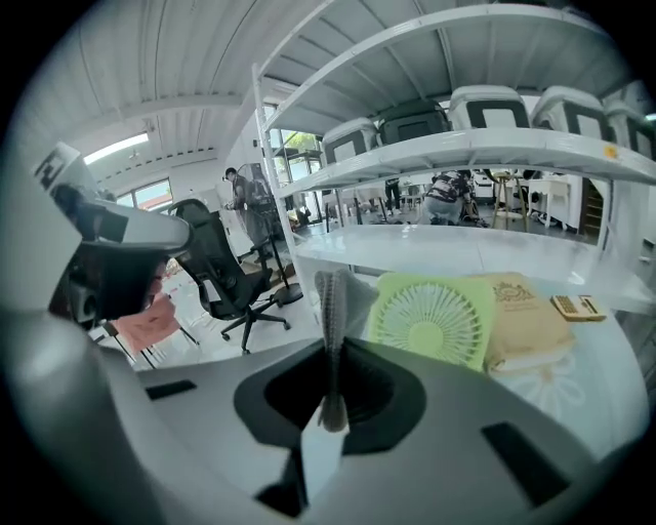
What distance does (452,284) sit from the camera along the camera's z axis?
0.135 meters

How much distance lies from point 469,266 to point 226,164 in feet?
14.613

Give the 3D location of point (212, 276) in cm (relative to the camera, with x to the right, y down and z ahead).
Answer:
(-77.6, 10.6, 83.2)

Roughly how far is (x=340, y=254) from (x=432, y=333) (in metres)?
0.608

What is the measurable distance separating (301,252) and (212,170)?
3.605 m

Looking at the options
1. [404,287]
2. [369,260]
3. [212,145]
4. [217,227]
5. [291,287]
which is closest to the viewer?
[404,287]

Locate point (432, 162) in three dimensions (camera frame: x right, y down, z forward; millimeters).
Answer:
(542, -540, 684)

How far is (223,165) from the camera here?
2.800 meters

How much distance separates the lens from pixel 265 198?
1.380m

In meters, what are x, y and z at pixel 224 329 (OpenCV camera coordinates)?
(-0.997, 0.639, 1.163)

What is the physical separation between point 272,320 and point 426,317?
1.328 metres

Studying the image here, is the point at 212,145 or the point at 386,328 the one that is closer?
the point at 386,328

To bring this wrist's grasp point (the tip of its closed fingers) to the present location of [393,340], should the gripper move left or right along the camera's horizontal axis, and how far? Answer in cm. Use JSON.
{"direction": "right", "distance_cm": 7.5}

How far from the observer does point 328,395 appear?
0.284 feet

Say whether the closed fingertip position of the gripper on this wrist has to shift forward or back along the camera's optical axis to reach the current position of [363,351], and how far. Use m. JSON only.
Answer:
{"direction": "back", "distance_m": 0.026}

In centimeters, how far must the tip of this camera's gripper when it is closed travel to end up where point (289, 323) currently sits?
134.4

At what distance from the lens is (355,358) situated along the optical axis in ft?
0.260

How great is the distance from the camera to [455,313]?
0.128 m

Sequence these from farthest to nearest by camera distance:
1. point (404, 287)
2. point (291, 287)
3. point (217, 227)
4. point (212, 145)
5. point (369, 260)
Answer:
point (212, 145), point (291, 287), point (217, 227), point (369, 260), point (404, 287)

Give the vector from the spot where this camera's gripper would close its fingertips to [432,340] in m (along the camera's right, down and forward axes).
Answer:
(0.110, 0.033, 0.029)

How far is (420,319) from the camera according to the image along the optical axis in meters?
0.146

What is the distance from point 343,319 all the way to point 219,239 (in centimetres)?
93.5

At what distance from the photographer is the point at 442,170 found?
2.396ft

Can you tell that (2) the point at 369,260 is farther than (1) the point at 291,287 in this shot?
No

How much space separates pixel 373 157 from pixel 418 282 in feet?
1.502

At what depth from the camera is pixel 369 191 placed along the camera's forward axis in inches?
92.23

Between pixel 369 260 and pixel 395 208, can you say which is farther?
pixel 395 208
